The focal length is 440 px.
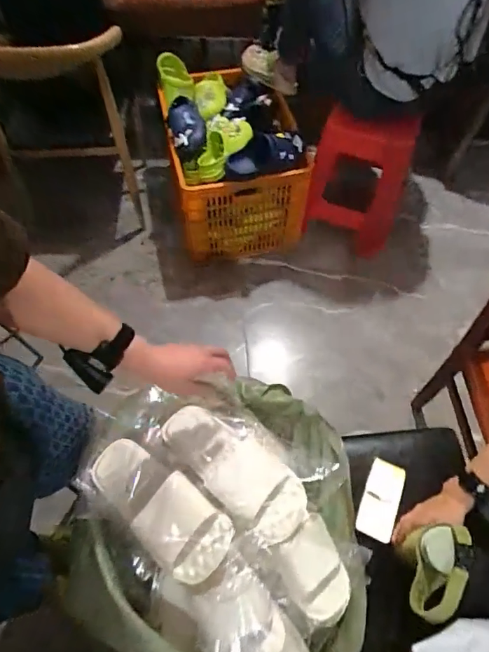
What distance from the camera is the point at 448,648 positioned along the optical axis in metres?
0.627

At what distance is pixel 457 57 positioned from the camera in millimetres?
1349

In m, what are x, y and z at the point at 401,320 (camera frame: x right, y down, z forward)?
(0.617, -0.021, 1.727)

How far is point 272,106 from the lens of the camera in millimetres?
1770

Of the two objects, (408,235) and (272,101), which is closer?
(272,101)

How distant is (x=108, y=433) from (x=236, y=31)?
5.674 ft

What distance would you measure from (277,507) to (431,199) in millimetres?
2036

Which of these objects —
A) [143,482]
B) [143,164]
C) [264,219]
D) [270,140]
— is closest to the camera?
[143,482]

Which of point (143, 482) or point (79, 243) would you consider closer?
point (143, 482)

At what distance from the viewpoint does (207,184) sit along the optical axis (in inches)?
59.30

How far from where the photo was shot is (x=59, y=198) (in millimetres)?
1861

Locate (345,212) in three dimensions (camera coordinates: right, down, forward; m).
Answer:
(0.433, -0.490, 1.896)

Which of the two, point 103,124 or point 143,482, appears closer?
point 143,482

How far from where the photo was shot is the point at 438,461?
986mm

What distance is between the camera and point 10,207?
1758 millimetres

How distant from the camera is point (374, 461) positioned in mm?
1023

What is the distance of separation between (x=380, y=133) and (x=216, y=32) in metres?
0.805

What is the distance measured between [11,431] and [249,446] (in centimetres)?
36.1

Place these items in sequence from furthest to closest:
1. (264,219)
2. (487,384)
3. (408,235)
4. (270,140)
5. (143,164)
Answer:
1. (143,164)
2. (408,235)
3. (264,219)
4. (270,140)
5. (487,384)

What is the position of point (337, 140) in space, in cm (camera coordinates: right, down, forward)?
(36.2, -72.3, 171.7)

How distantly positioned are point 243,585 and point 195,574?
0.070 meters

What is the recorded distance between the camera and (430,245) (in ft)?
6.623

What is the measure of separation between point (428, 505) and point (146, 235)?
153.0 centimetres
